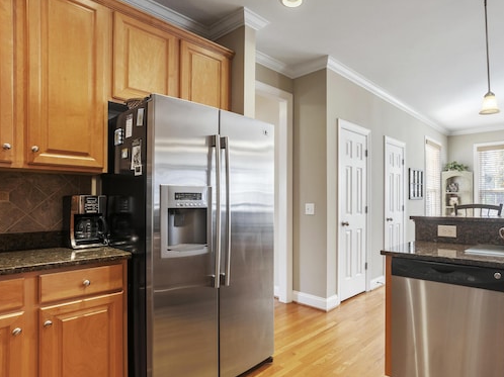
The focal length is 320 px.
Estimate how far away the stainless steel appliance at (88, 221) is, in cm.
200.0
